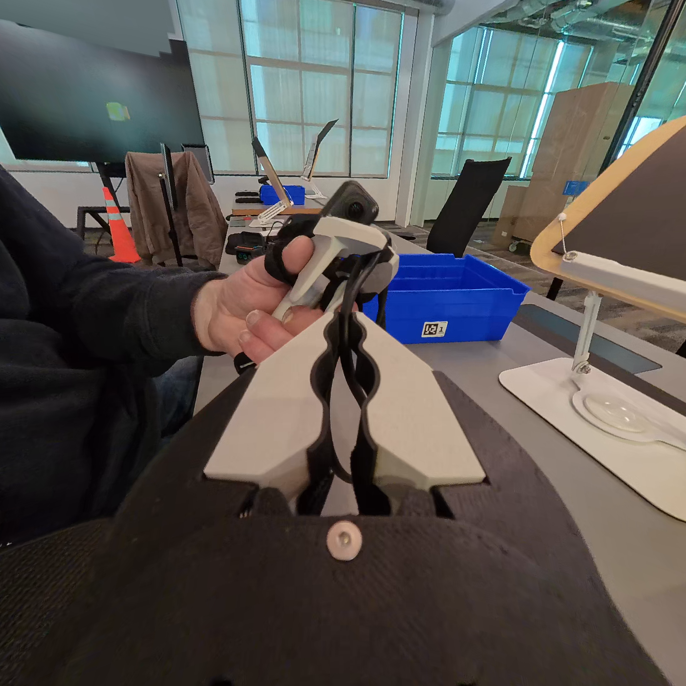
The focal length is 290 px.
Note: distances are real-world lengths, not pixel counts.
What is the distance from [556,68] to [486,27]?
1.297m

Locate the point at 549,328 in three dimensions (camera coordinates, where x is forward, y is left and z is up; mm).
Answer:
(561, -402, 29)

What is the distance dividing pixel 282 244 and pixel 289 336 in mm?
67

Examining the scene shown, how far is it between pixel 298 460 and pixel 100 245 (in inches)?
184.43

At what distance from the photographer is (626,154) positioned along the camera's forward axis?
36.3 cm

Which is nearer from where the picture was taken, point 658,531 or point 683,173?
point 658,531

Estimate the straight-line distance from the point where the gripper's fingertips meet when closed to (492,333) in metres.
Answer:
0.435

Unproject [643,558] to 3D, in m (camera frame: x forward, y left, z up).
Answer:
(0.226, -0.236, -0.169)

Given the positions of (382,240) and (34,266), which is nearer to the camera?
(382,240)

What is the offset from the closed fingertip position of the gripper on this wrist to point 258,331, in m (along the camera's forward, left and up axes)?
(0.063, 0.064, -0.006)

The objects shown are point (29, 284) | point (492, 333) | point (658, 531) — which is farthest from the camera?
point (492, 333)

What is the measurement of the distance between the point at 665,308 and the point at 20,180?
5835mm

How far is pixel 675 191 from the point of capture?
0.297m

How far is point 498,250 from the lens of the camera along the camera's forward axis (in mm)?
3937

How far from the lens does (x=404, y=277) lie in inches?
24.76

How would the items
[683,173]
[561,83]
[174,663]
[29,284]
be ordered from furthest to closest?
[561,83], [683,173], [29,284], [174,663]

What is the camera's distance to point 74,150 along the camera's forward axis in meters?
2.744

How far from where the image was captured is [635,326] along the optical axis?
81.68 inches

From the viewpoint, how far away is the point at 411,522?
5.2 cm

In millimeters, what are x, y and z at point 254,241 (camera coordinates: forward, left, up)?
(907, 278, 320)

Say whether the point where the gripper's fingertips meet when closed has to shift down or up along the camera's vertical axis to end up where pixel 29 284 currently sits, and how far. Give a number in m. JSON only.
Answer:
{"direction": "up", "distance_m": 0.042}

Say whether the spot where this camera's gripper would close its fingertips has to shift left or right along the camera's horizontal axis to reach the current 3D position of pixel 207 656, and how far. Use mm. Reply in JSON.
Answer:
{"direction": "left", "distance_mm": 18}

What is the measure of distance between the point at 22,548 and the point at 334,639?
0.749 ft

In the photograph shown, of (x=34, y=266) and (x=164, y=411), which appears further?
(x=164, y=411)

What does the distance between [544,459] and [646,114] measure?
5.877 meters

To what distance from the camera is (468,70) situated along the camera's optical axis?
438.9 cm

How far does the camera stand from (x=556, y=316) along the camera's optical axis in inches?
23.79
